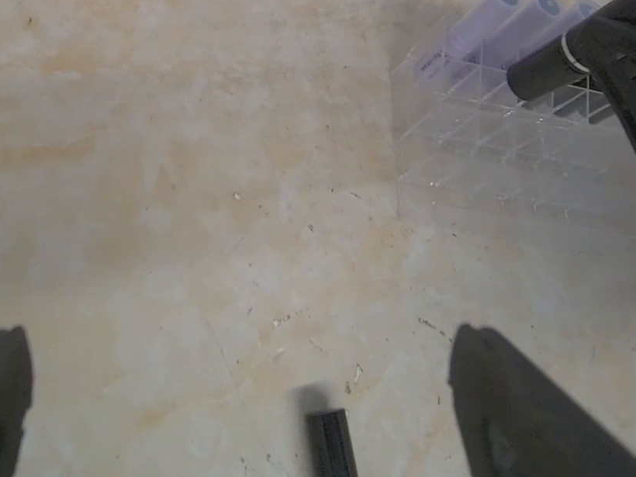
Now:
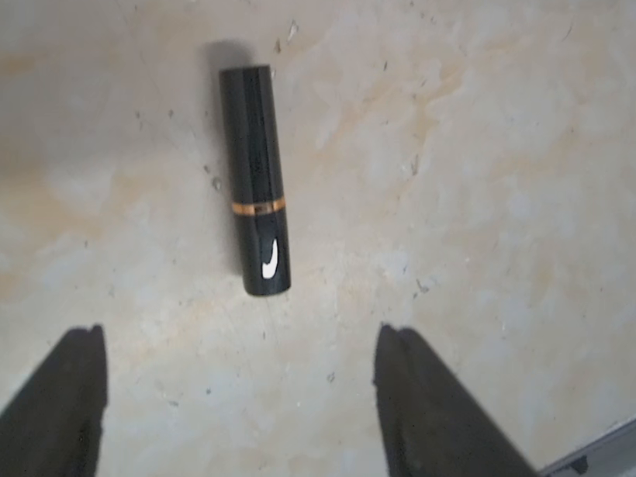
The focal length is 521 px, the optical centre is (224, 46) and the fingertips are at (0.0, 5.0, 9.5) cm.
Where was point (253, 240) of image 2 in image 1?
out of view
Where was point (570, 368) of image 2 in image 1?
out of view
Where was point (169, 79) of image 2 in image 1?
[265, 423]
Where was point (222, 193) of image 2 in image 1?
out of view
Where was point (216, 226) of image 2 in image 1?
out of view
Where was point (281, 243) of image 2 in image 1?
out of view
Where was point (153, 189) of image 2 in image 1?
out of view
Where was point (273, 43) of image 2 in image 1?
[344, 384]
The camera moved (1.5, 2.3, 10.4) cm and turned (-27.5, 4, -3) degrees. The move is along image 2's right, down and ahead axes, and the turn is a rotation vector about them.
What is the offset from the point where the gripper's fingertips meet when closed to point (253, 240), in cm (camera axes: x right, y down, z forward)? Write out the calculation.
In image 1: out of view, so can't triangulate
Depth ≈ 18.4 cm
Right of the camera ≈ 1.0 cm
Down from the camera ≈ 6.4 cm
From the fingertips = (right, down, depth) - fingertips = (1.0, 6.4, 18.4) - (0.0, 5.0, 9.5) = (1.0, 1.4, 8.9) cm
Between the fingers? no
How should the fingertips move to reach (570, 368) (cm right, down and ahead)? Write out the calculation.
In image 1: out of view, so can't triangulate
Depth ≈ 24.8 cm
Right of the camera ≈ 16.4 cm
Down from the camera ≈ 14.3 cm
From the fingertips = (right, down, depth) - fingertips = (16.4, 14.3, 24.8) - (0.0, 5.0, 9.5) = (16.4, 9.3, 15.3) cm
Between the fingers? no
